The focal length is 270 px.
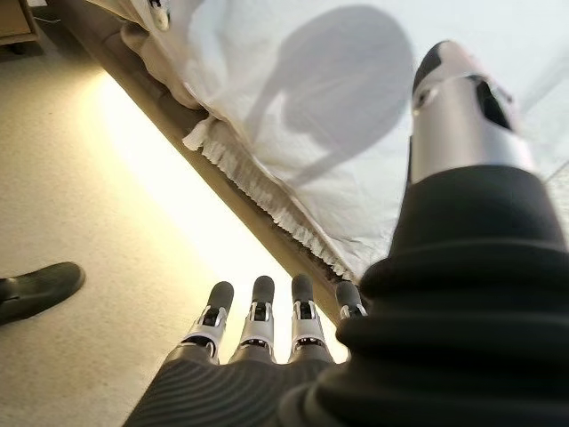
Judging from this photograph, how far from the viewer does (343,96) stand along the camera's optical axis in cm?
27.7

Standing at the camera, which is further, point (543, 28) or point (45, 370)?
point (45, 370)

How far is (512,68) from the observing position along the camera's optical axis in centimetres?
24.6

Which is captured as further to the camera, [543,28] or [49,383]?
[49,383]

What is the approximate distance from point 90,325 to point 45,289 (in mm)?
84

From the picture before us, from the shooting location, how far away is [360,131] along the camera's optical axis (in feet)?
0.885

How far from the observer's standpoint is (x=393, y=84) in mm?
268

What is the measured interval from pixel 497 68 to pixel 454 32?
52 millimetres

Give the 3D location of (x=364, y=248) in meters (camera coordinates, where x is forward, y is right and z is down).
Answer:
(0.284, 0.089, 0.034)

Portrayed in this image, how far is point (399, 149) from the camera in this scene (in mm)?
259

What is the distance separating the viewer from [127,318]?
0.400 metres

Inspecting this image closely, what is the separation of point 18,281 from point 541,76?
0.665 meters

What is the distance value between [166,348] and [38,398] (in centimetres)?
15.4

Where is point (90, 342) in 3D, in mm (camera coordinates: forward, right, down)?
(374, -263, 174)

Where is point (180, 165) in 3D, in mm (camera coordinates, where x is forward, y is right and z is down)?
(565, -209, -106)

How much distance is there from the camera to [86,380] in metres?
0.352

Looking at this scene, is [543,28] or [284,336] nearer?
[543,28]

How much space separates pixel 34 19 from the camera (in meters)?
0.665

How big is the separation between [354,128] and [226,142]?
0.564ft

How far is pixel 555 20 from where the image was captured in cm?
22.3

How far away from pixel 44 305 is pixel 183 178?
0.300 meters
